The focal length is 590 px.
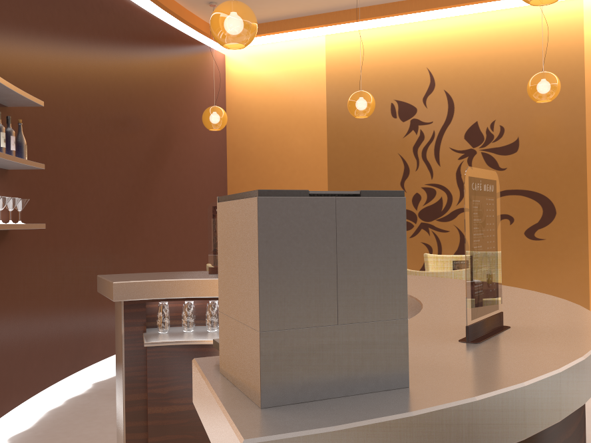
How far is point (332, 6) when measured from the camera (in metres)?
7.14

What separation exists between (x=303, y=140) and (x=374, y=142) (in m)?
0.99

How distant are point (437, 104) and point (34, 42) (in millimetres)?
4616

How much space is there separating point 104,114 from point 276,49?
10.2 ft

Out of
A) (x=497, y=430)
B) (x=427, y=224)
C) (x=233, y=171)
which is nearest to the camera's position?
(x=497, y=430)

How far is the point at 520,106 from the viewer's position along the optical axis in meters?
6.88

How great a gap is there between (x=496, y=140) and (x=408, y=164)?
1082mm

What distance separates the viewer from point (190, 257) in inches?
295

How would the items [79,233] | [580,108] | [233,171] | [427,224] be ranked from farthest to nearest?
[233,171]
[427,224]
[580,108]
[79,233]

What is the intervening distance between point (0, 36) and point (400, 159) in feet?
15.6

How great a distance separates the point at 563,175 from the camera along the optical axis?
6.70m

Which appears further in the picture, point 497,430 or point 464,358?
point 464,358

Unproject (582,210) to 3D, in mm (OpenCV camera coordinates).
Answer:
(3243, -124, 6627)

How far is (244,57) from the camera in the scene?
8288 mm

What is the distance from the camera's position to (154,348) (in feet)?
9.47

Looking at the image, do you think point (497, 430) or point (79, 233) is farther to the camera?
point (79, 233)

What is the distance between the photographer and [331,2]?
701 cm

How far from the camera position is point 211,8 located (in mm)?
7160

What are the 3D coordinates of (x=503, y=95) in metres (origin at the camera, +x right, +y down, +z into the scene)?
(2.46, -1.49, 6.95)

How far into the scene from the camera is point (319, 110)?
785 centimetres

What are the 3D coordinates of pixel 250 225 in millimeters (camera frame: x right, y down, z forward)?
(-72, 7, 949)

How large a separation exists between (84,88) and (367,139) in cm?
359

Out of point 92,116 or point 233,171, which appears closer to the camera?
point 92,116
